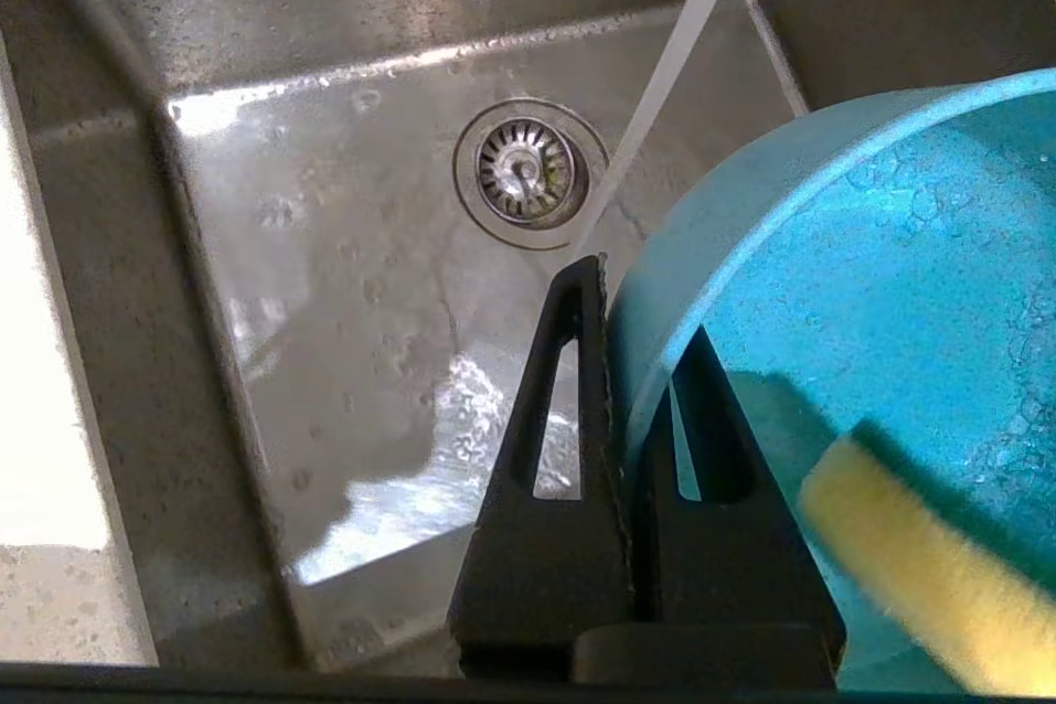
If you read the photo like a line of English text, does the wet blue bowl near (951, 260) come after or before the middle?
Answer: after
Pulling the wet blue bowl near (951, 260) toward the side edge of the photo it's farthest from: left or right?
Answer: left
